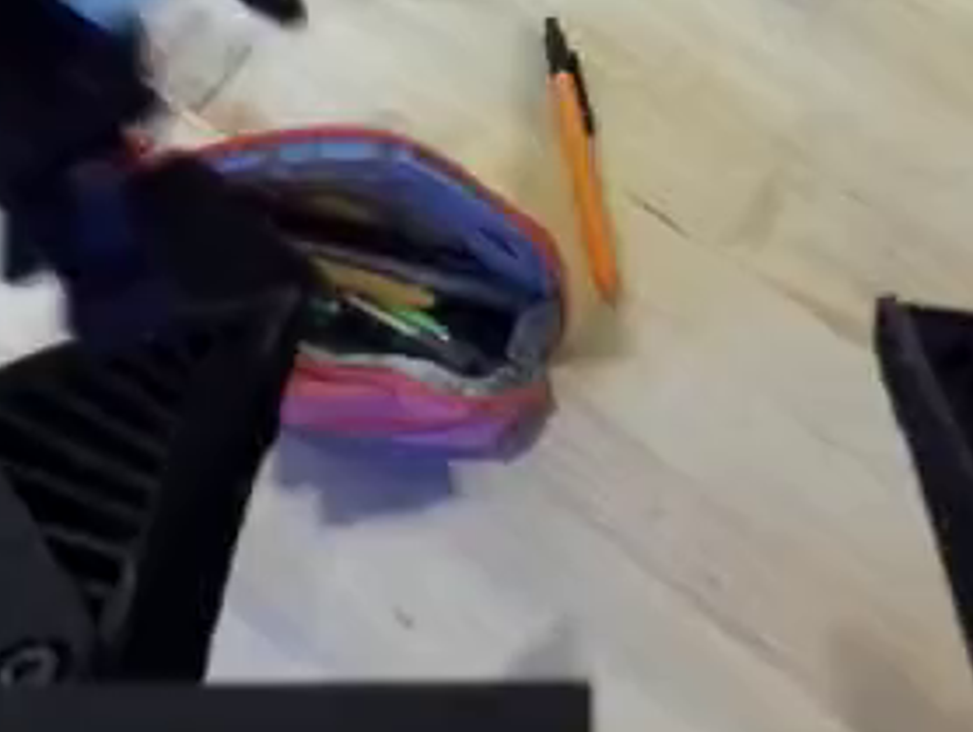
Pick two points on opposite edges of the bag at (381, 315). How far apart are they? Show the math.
Physical size ≈ 12.3 cm
Edge pixels: (381, 131), (381, 443)
Size in the image = 443 - 131 = 312 px
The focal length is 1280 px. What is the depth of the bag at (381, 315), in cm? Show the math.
Depth = focal length · physical size / size in the image = 1280 · 12.3 / 312 = 50.5 cm
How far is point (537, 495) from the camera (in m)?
0.549
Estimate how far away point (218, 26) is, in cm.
64.1
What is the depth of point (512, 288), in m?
0.538
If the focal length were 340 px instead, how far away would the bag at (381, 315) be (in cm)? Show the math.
Depth = focal length · physical size / size in the image = 340 · 12.3 / 312 = 13.4 cm
